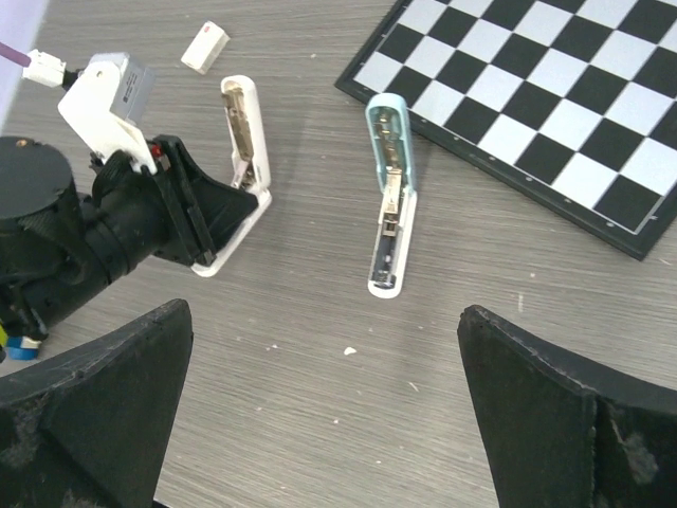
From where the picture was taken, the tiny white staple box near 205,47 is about 21.2 inches away.
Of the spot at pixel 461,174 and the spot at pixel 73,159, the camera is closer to the spot at pixel 461,174.
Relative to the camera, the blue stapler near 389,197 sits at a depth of 15.8 inches.
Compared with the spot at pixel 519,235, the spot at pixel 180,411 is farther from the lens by 2.6 inches.
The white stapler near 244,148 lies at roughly 16.3 inches from the camera.
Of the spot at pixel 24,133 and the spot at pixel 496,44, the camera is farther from the spot at pixel 24,133.
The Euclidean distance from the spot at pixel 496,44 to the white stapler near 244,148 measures 9.7 inches.
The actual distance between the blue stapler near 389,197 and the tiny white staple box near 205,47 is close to 12.3 inches.
